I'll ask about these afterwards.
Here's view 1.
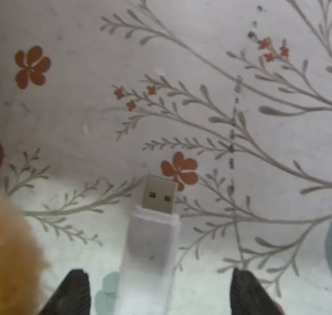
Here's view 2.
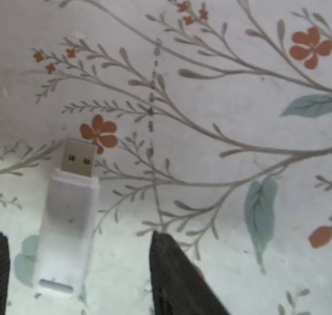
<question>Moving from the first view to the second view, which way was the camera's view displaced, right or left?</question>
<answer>right</answer>
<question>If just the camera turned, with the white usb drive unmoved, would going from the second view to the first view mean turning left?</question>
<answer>yes</answer>
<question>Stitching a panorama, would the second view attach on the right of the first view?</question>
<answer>yes</answer>
